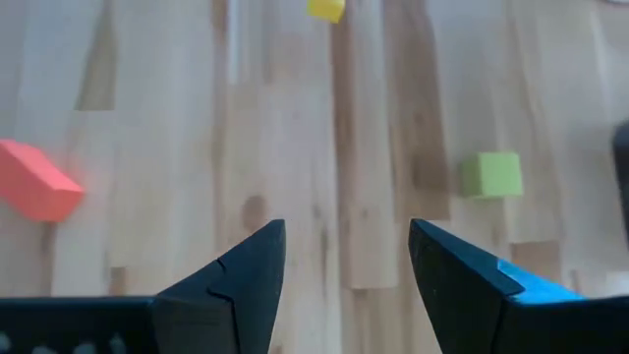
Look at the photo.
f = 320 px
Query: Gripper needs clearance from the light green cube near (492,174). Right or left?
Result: left
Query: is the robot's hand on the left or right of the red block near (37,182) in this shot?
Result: right
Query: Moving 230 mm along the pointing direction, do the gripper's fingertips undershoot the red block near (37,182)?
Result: no
